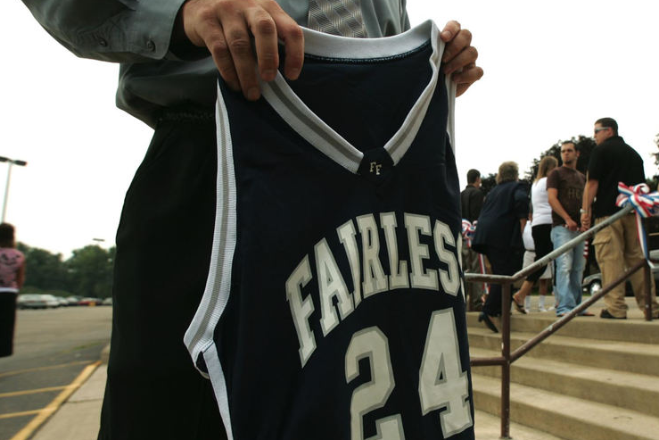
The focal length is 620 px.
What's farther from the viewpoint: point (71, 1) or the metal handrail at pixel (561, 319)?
The more distant is the metal handrail at pixel (561, 319).
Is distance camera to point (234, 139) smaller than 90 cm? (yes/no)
no
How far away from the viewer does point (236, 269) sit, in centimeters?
I'd estimate 149 cm.
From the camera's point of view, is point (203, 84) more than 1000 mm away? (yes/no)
yes
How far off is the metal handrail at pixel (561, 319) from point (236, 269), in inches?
Straight line: 131 in.
